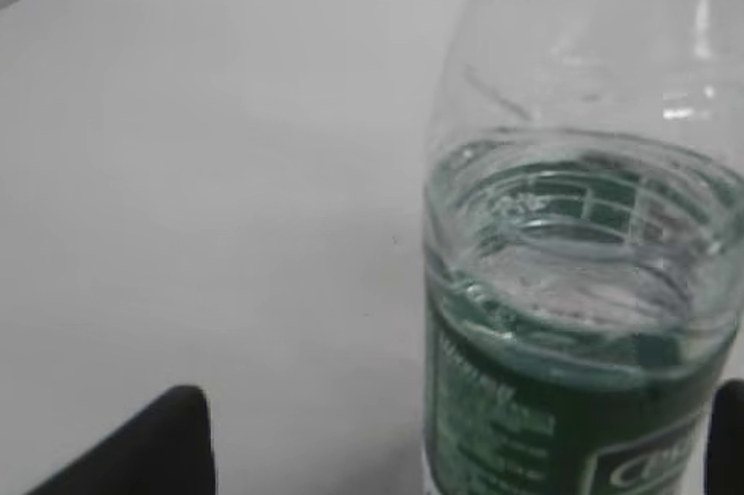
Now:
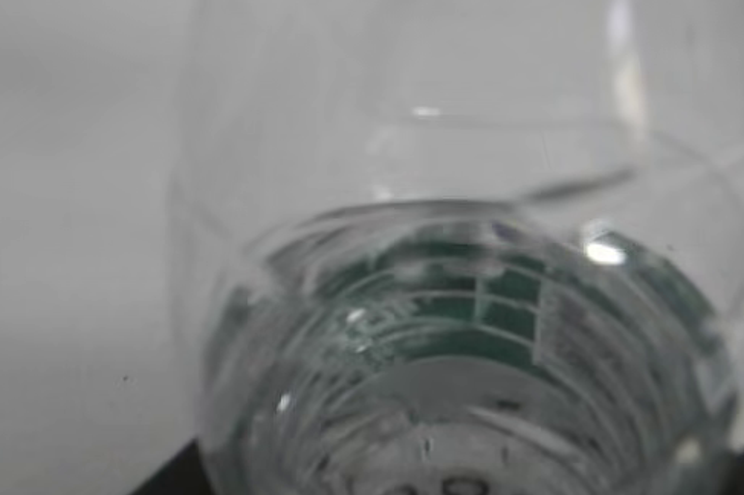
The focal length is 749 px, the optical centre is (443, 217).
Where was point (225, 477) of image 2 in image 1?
on the gripper
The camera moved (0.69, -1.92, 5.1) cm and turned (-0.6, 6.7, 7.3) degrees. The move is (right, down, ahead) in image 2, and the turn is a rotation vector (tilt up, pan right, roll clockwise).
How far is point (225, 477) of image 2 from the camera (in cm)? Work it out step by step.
In image 1: it moves with the camera, so can't triangulate
Estimated depth ≈ 9.1 cm
